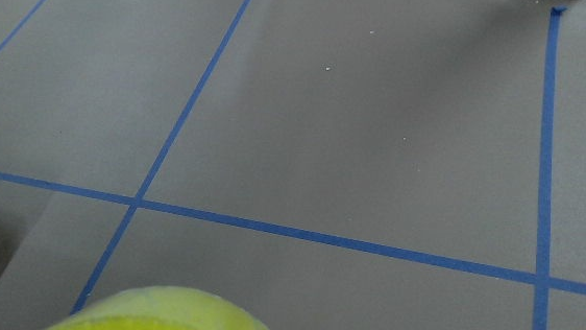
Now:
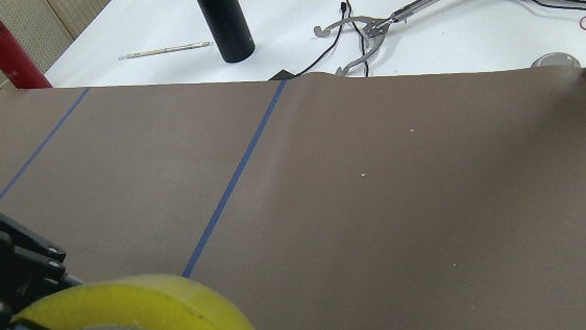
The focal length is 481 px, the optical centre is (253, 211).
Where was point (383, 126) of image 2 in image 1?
[347, 28]
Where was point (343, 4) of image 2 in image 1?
out of view
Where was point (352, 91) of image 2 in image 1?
out of view
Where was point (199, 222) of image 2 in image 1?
[174, 109]
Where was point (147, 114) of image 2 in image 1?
[117, 13]
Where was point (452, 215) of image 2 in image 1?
[404, 100]
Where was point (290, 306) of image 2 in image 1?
[261, 174]
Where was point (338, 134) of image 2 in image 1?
[306, 34]
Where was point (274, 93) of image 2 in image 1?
out of view
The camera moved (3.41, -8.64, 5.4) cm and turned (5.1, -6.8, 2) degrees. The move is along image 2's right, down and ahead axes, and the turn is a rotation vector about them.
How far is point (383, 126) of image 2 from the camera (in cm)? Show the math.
In image 1: (347, 28)
Lens distortion: small
With the camera's turn undone = (347, 28) rotated by (-5.1, 6.8, -2) degrees = (398, 67)
Shift in y = 67 - 126 = -59 px
Pixels from centre = 67 - 211 = -144 px
Depth = (focal length * move down - pixels from centre * move ahead) / shift = (481 * (-8.64) - (-144) * 5.4) / (-59) = (-4155.84 - (-777.6)) / (-59) = -3378.24 / (-59) = 57.3 cm
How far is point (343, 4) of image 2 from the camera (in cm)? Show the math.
In image 1: out of view, so can't triangulate
Depth ≈ 95.7 cm
